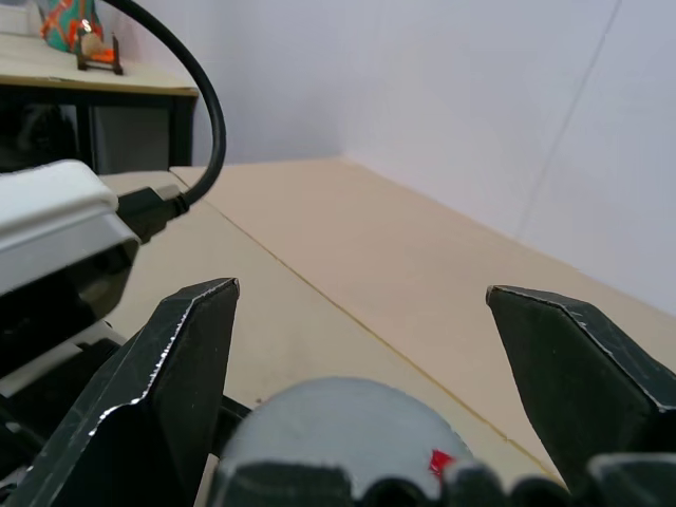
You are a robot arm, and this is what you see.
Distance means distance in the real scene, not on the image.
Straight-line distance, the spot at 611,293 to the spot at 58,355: 63.0 cm.
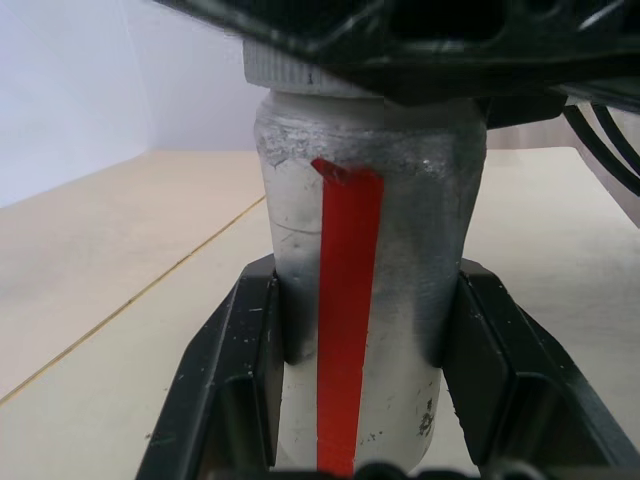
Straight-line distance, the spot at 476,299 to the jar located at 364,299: 2.2 cm.
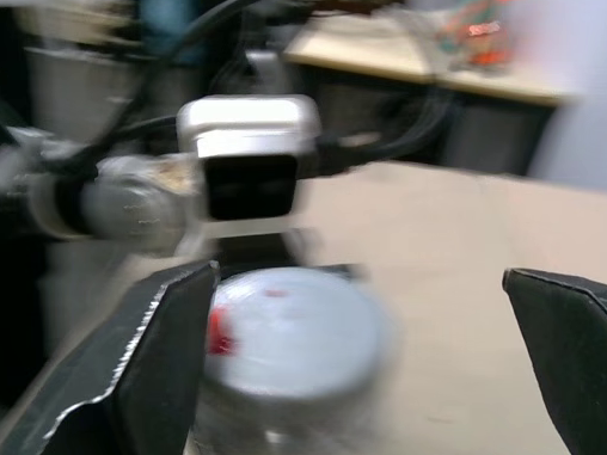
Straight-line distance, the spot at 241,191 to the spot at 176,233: 13.1 cm.
